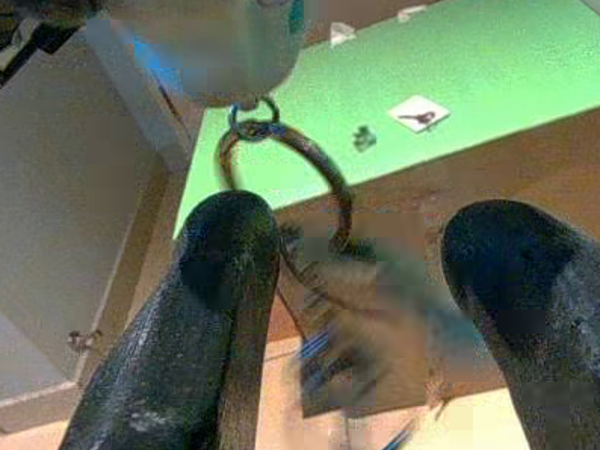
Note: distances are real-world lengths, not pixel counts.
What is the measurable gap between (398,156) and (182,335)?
0.685 meters

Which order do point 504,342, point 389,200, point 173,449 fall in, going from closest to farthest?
point 173,449
point 504,342
point 389,200

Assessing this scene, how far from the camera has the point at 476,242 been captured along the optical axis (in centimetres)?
8.7

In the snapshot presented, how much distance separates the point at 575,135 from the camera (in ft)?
2.196

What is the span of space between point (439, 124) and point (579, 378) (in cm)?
71.6

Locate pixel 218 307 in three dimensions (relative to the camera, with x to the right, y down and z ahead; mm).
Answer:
(-9, 9, 70)

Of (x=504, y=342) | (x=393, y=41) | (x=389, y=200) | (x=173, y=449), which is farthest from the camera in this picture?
(x=393, y=41)

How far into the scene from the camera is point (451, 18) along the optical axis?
953mm

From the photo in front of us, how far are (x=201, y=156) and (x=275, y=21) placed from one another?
0.802 m

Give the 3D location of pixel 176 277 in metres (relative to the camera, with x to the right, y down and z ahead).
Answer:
(-0.015, 0.006, 0.076)

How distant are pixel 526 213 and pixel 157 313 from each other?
0.053 metres

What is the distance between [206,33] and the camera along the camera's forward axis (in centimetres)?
9.5

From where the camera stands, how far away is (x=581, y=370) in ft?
0.213

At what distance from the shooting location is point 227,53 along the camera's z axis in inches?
3.88

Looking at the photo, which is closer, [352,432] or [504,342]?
[504,342]

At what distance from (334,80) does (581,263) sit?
0.898m

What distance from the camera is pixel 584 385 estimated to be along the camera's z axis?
0.213 ft

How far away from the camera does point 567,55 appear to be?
761 mm

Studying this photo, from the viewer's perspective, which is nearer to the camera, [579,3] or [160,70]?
[160,70]

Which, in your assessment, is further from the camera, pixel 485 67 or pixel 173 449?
pixel 485 67

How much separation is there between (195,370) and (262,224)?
3.5cm

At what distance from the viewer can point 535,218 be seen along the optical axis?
8.6 centimetres

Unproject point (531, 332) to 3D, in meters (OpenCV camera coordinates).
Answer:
(0.028, 0.013, 0.075)
